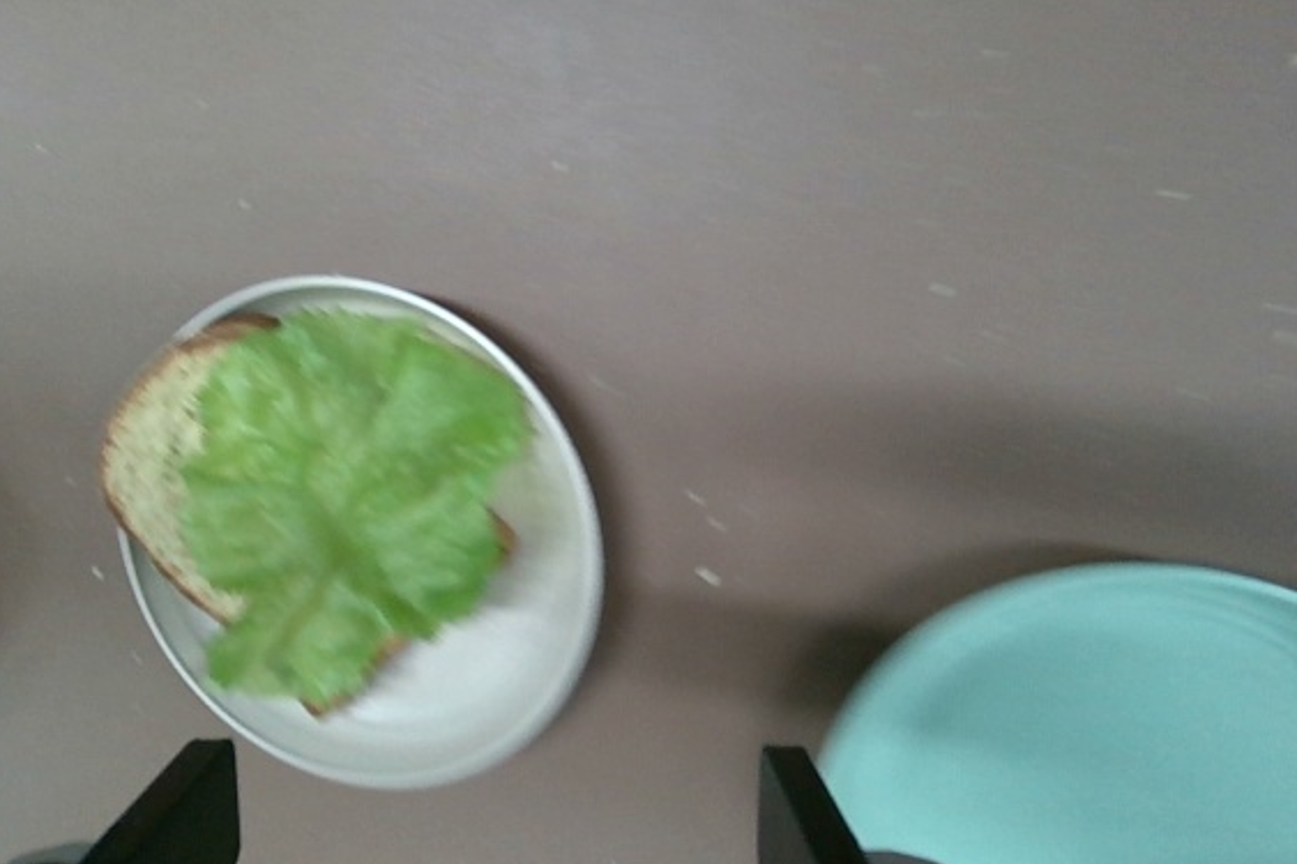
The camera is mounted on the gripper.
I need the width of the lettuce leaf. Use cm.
12.1 cm.

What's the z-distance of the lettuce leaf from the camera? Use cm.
31.0 cm.

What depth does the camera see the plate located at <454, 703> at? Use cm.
35.6 cm.

